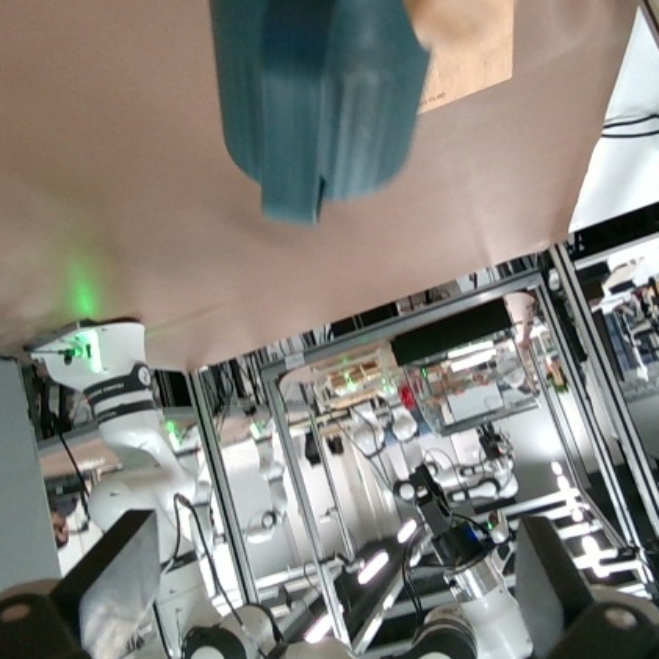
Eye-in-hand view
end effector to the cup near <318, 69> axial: 22 millimetres
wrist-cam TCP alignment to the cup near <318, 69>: 7 millimetres to the left and 133 millimetres up
